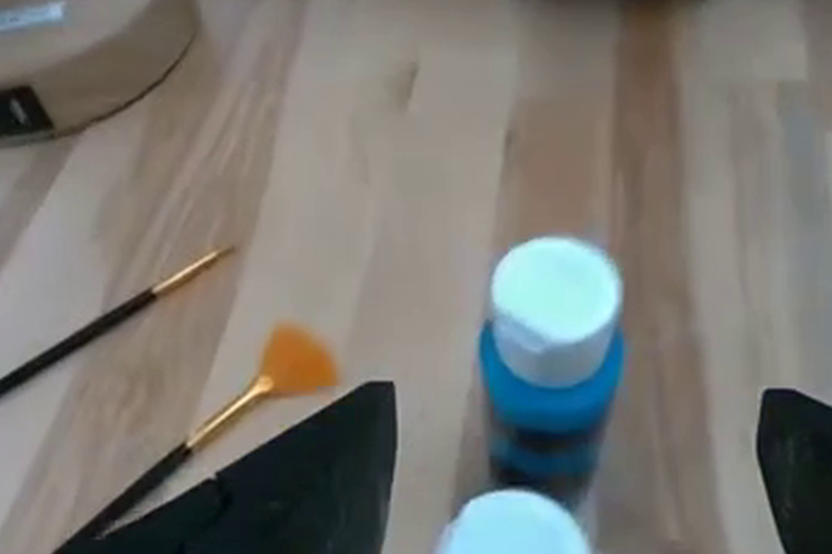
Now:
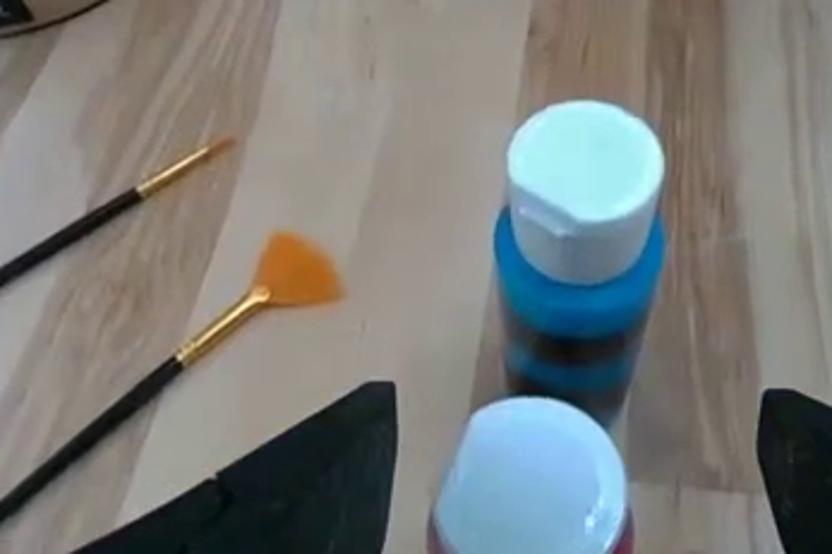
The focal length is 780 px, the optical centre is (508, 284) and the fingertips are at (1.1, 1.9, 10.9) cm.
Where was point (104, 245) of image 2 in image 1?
[119, 341]
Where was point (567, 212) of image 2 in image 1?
[541, 332]
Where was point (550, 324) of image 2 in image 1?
[526, 420]
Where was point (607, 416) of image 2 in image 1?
[576, 500]
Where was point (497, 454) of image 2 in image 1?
[483, 536]
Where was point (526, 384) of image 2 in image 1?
[506, 470]
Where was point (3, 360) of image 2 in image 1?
[26, 448]
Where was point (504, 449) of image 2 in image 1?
[490, 532]
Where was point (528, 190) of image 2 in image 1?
[509, 315]
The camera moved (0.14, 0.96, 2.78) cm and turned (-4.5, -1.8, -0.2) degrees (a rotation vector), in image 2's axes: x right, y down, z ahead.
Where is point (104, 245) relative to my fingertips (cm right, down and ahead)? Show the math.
Match in image 1: (119, 341)
Lens distortion: small
Corrected for the turn = (119, 341) rotated by (4.5, 1.8, 0.2) degrees = (150, 278)
Parallax in x = 150 - 104 = 46 px
Pixels from centre = 150 - 508 = -358 px
Depth = (focal length · move right - pixels from centre · move ahead) / parallax = (780 · 0.14 - (-358) · 2.78) / 46 = (109.2 - (-995.24)) / 46 = 1104.44 / 46 = 24.0 cm
Right of the camera = (x - centre x) · depth / focal length = (104 - 508) · 24.0 / 780 = -12.4 cm
Down from the camera = (y - centre y) · depth / focal length = (245 - 284) · 24.0 / 780 = -1.2 cm
From the fingertips = (right, down, depth) - fingertips = (-12.4, -1.2, 24.0) - (1.1, 1.9, 10.9) = (-13.5, -3.1, 13.1) cm
Between the fingers? no
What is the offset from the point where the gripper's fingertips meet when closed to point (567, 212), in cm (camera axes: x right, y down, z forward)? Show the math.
Match in image 1: (541, 332)
Lens distortion: small
Corrected for the turn = (541, 332) rotated by (4.5, 1.8, 0.2) degrees = (565, 271)
Parallax in y = 271 - 212 = 59 px
Pixels from centre = 271 - 284 = -13 px
Depth = (focal length · move down - pixels from centre · move ahead) / parallax = (780 · 0.96 - (-13) · 2.78) / 59 = (748.8 - (-36.14)) / 59 = 784.94 / 59 = 13.3 cm
Right of the camera = (x - centre x) · depth / focal length = (567 - 508) · 13.3 / 780 = 1.0 cm
Down from the camera = (y - centre y) · depth / focal length = (212 - 284) · 13.3 / 780 = -1.2 cm
From the fingertips = (right, down, depth) - fingertips = (1.0, -1.2, 13.3) - (1.1, 1.9, 10.9) = (-0.1, -3.1, 2.4) cm
Between the fingers? no
